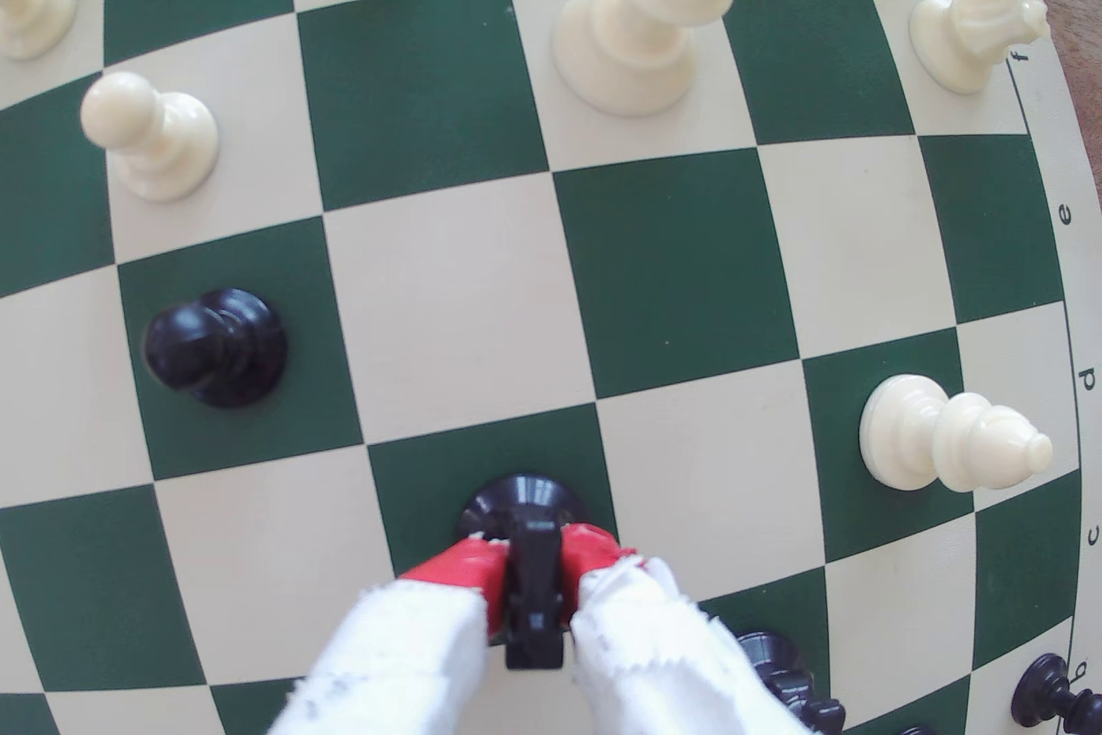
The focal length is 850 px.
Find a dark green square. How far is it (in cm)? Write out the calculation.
Pixel: (673, 246)
Opposite edges: (656, 159), (699, 377)
Size in pixels = sqrt((699 - 656)**2 + (377 - 159)**2) = 222 px
Physical size ~ 3.7 cm
Depth = focal length * physical size / size in pixels = 850 * 3.7 / 222 = 14.2 cm
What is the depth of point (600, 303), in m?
0.132
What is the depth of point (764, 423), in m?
0.134
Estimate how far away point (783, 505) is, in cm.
13.5
